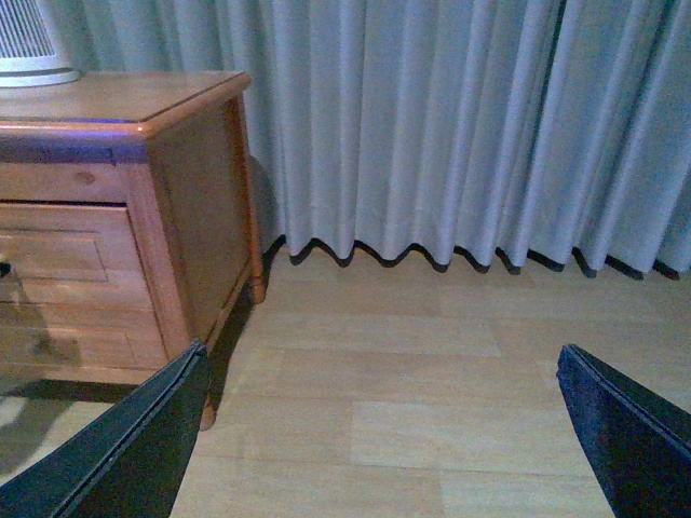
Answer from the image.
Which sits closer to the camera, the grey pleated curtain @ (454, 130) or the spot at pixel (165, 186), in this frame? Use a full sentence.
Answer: Of the grey pleated curtain @ (454, 130) and the spot at pixel (165, 186), nearest the camera position is the spot at pixel (165, 186).
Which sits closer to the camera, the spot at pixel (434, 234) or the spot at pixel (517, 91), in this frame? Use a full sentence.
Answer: Of the spot at pixel (434, 234) and the spot at pixel (517, 91), nearest the camera position is the spot at pixel (517, 91).
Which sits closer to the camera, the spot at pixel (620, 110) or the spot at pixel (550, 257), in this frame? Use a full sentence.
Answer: Of the spot at pixel (620, 110) and the spot at pixel (550, 257), nearest the camera position is the spot at pixel (620, 110).
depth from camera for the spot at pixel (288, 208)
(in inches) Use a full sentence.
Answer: The distance from the camera to the spot at pixel (288, 208) is 40.8 inches.
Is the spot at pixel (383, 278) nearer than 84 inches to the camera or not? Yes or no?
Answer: yes
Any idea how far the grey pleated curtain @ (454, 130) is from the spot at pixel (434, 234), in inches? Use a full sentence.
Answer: The straight-line distance between the grey pleated curtain @ (454, 130) and the spot at pixel (434, 234) is 10.7 inches.
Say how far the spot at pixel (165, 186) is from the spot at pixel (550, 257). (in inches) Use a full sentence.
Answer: Taking depth into account, the spot at pixel (165, 186) and the spot at pixel (550, 257) are 38.3 inches apart.
